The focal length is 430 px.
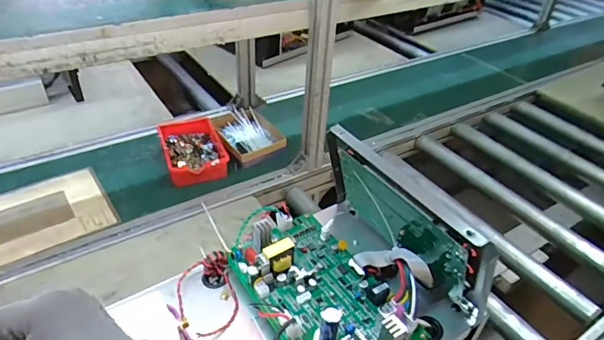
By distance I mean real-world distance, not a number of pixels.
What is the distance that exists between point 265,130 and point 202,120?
0.543ft

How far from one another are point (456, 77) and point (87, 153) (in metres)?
1.296

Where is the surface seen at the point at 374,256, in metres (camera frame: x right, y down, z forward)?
(0.081, 0.097, 0.486)

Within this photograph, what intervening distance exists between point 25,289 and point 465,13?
2138mm

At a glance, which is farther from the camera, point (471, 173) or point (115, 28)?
point (471, 173)

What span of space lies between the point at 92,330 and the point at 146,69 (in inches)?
60.03

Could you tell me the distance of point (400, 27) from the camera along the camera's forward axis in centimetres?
184.6

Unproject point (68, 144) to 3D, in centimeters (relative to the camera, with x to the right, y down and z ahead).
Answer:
(-59.6, -6.4, 110.7)

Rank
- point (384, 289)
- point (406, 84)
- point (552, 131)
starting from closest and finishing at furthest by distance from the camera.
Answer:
point (384, 289), point (552, 131), point (406, 84)

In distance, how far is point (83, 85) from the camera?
136.9 cm

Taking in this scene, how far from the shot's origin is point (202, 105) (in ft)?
4.435

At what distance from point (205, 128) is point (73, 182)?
32.5 cm

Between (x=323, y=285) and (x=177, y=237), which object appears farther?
(x=177, y=237)

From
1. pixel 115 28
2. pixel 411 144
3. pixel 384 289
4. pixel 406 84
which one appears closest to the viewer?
pixel 384 289

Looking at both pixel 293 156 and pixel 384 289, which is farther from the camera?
pixel 293 156

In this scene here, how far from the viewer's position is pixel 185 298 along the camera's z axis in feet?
1.597

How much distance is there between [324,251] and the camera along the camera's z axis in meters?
0.507

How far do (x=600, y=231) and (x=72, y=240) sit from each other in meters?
1.278

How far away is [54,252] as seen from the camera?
2.694ft

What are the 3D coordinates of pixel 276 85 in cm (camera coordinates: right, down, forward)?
(-10.0, -33.3, 172.1)

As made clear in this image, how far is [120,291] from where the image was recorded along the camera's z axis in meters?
0.759

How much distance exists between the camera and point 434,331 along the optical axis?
1.493 feet

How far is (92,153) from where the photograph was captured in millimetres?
1070
